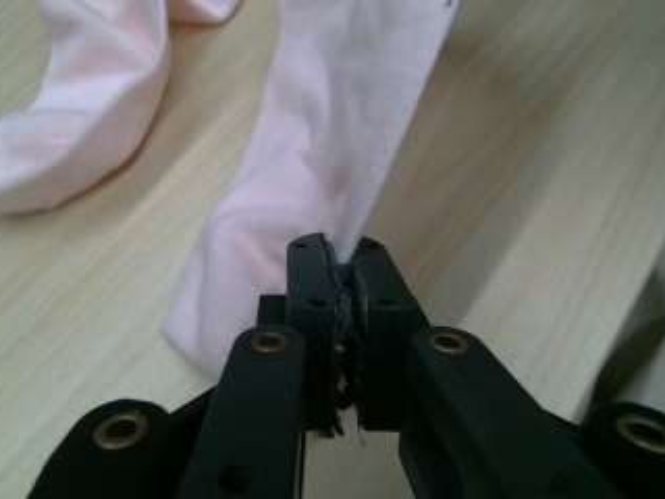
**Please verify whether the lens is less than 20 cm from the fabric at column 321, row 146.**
yes

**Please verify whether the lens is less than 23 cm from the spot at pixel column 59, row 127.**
yes

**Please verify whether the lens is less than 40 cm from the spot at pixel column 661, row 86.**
yes

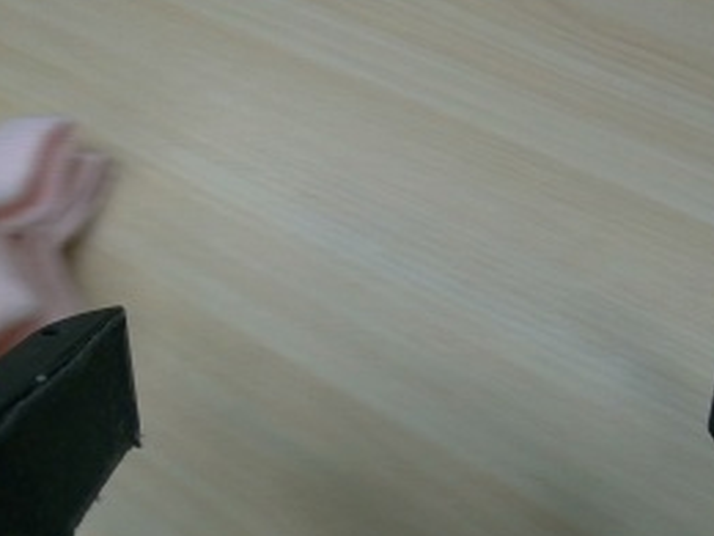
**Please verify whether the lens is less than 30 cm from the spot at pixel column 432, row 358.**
yes

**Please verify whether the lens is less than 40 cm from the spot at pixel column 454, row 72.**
yes

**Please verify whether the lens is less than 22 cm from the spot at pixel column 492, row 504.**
yes

